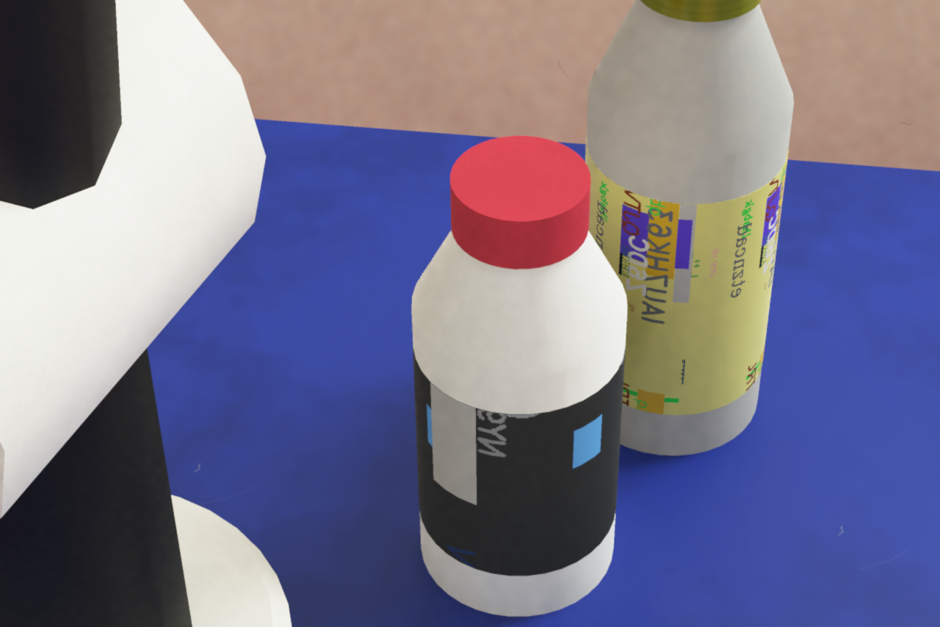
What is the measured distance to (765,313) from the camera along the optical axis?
1.634 ft

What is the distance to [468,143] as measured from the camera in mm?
617

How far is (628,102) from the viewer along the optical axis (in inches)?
17.71

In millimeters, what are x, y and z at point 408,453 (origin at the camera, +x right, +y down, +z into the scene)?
(-16, 37, 514)

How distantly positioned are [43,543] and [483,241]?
0.111 meters

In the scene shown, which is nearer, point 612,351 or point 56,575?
point 56,575

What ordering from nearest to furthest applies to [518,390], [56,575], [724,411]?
[56,575] → [518,390] → [724,411]

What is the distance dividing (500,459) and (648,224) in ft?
0.231

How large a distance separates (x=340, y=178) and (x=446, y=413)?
0.604 ft

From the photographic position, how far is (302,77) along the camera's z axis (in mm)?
850

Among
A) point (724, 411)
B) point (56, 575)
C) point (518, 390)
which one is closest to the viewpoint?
point (56, 575)

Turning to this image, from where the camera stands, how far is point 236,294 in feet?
1.846

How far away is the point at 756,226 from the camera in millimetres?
468

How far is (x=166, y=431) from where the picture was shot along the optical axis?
52.1 cm

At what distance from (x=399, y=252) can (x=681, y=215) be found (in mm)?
137

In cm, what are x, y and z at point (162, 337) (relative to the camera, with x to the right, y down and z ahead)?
(-8.7, 0.7, 54.9)

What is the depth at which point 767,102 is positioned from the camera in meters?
0.450

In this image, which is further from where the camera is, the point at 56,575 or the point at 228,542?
the point at 228,542

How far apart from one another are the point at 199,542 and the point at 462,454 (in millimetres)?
64

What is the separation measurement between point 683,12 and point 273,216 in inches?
7.61

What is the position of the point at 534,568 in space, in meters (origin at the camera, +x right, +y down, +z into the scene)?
(0.015, 0.061, 0.460)

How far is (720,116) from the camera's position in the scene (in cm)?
44.4

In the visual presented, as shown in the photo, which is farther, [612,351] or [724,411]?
[724,411]
